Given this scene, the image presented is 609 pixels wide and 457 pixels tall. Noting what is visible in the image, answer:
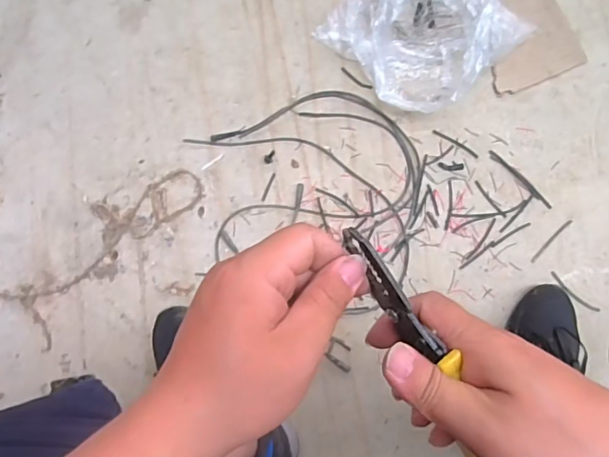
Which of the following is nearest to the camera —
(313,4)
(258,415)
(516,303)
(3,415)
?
(258,415)

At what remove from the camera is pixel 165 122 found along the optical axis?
803 mm

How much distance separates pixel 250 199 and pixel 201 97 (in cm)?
18.3

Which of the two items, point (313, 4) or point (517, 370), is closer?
point (517, 370)

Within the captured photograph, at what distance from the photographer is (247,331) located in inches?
8.06

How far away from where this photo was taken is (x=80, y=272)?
77.0 cm

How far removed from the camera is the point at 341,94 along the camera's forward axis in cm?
77.9

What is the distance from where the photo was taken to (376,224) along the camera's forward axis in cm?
75.2

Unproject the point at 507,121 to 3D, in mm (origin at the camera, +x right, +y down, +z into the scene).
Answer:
(326, -170, 762)

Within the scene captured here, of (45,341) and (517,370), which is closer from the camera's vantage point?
(517,370)

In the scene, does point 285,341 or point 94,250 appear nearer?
point 285,341

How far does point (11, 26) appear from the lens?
33.53 inches

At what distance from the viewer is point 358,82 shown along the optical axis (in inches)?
31.06

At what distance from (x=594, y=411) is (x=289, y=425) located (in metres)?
0.563

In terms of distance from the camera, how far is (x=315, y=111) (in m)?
0.790

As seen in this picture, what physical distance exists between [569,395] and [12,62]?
925 mm

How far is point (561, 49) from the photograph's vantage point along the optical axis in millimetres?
780

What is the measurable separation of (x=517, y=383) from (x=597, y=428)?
0.036m

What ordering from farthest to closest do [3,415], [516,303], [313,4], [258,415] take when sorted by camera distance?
[313,4] > [516,303] > [3,415] > [258,415]

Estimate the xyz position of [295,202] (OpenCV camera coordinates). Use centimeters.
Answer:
(-1.1, -3.9, 76.5)

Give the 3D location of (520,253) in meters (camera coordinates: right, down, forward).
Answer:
(0.339, 0.039, 0.731)

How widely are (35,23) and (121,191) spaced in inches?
12.31

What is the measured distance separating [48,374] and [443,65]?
2.490ft
